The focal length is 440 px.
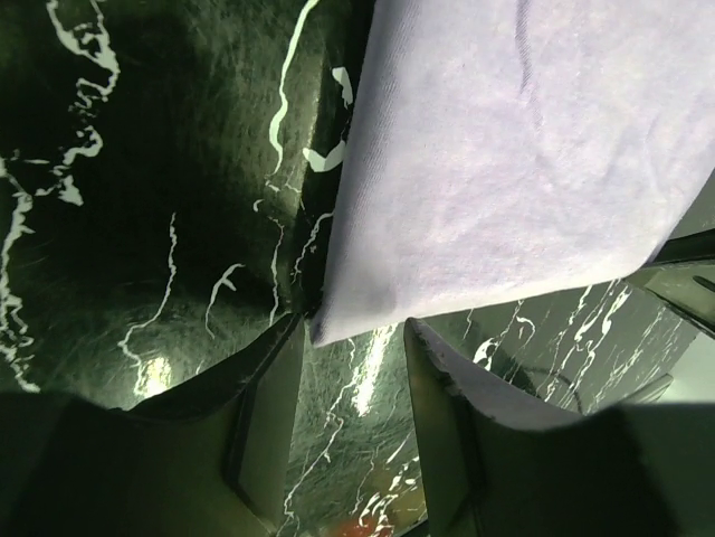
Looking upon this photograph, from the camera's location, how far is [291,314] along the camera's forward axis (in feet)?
0.485

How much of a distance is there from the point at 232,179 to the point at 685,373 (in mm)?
880

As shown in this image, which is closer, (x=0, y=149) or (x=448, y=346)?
(x=0, y=149)

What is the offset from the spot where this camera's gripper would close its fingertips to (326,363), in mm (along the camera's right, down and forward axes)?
(-12, 18, 33)

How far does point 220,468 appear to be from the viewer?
0.224 feet

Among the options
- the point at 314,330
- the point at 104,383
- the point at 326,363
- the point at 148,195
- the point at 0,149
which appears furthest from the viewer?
the point at 326,363

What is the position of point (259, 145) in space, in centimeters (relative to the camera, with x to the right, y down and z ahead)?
(-2.7, -3.4, 11.7)

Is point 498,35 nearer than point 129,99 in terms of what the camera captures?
No

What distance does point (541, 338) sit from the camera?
0.988 ft

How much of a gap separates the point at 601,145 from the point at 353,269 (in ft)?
0.404

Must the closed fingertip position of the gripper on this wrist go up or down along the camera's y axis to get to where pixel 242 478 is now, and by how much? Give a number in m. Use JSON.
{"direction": "down", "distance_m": 0.018}

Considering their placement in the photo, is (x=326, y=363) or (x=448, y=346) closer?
(x=448, y=346)

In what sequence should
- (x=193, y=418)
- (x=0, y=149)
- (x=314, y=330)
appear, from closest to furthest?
1. (x=193, y=418)
2. (x=0, y=149)
3. (x=314, y=330)

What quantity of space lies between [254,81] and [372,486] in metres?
0.248

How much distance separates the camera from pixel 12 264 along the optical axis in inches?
3.88

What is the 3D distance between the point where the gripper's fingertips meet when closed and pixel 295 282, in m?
0.025

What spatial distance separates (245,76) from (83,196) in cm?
4.7

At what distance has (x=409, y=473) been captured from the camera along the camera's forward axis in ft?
0.968

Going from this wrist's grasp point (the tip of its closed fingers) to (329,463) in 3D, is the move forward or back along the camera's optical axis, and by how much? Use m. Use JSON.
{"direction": "forward", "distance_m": 0.078}

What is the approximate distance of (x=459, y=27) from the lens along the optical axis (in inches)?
4.54

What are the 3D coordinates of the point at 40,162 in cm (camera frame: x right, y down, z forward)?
(-6.8, -2.3, 9.2)

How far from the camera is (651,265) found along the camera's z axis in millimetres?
265

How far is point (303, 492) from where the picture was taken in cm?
22.8

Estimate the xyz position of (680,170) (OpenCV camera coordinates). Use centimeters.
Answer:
(17.0, -5.4, 22.7)

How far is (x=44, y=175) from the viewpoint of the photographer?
0.093m

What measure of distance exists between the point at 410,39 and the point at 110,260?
0.311 feet

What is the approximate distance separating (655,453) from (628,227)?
229 mm
